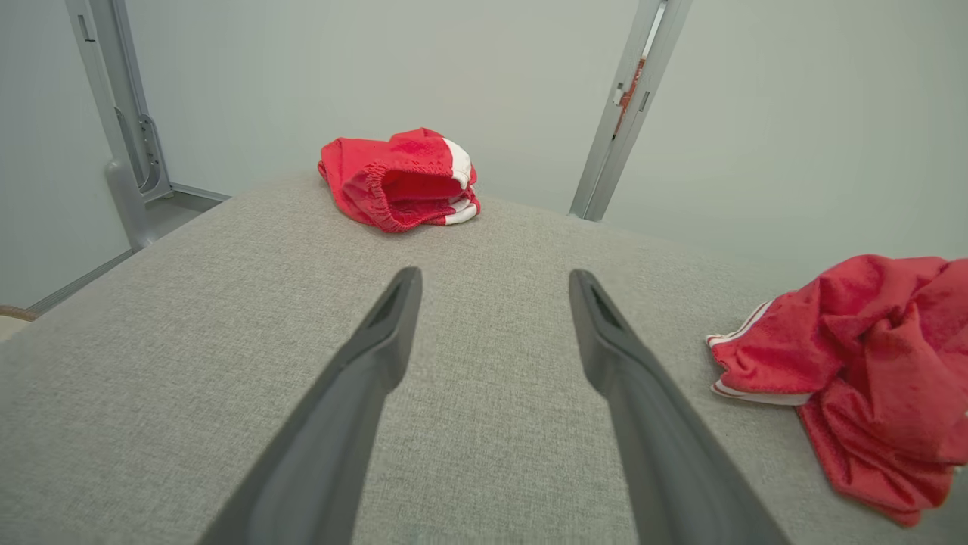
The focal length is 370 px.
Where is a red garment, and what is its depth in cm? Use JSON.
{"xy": [848, 350], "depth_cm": 22.0}
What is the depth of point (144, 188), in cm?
84.7
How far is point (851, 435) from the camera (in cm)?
20.4
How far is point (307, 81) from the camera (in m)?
0.717
